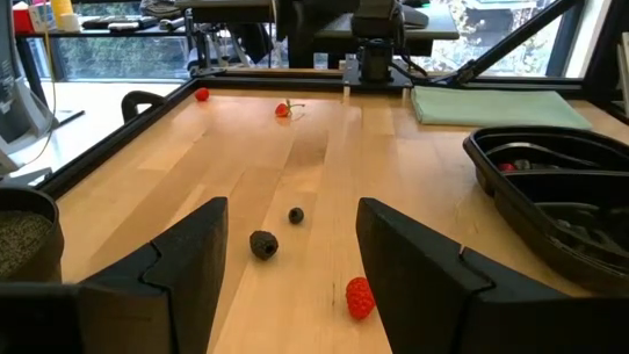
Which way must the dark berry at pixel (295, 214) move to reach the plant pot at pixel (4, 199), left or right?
left

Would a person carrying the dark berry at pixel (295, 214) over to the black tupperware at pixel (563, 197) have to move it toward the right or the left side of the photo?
right

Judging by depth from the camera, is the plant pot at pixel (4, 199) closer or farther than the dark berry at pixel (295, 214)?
closer

